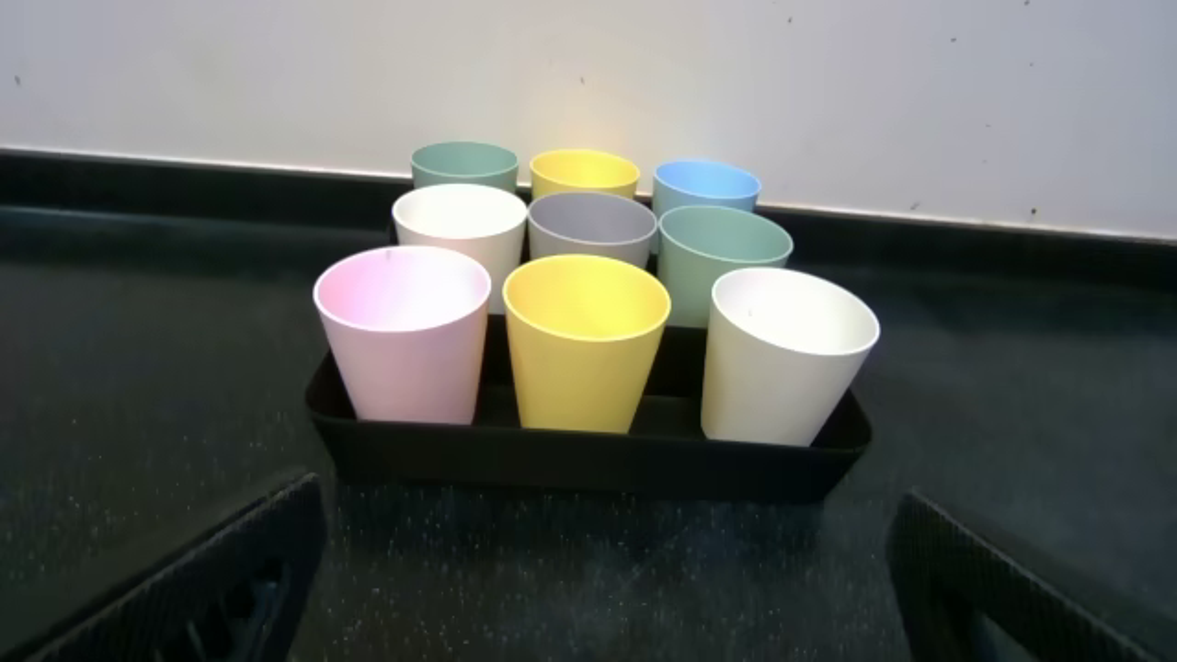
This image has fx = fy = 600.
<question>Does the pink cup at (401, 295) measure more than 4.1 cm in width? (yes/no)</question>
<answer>Yes</answer>
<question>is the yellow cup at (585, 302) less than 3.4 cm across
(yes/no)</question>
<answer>No</answer>
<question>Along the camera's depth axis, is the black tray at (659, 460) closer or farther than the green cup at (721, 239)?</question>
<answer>Closer</answer>
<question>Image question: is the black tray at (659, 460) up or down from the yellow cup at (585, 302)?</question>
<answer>Down</answer>
